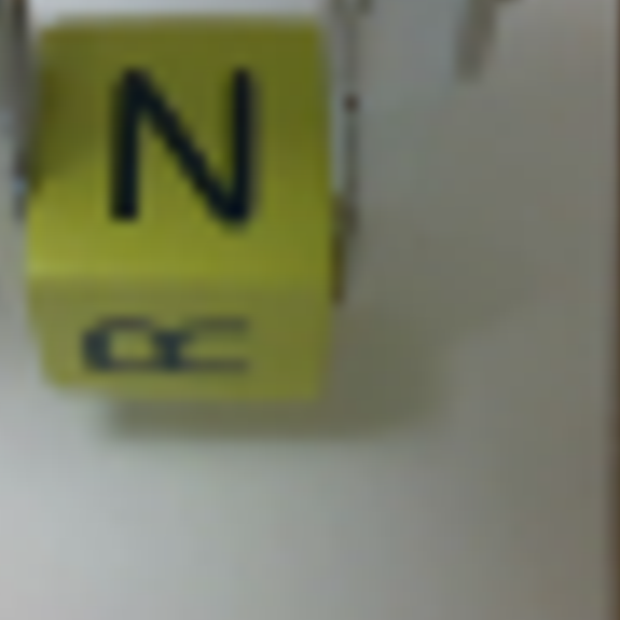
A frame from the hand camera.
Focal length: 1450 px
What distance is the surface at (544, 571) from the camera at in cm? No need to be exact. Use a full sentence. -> From where the picture was taken, the surface at (544, 571) is about 20 cm away.
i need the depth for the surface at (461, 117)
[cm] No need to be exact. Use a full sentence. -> The distance between the lens and the surface at (461, 117) is 23 cm.
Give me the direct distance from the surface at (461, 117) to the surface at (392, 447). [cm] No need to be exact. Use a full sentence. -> A straight line from the surface at (461, 117) to the surface at (392, 447) would be 6 cm long.
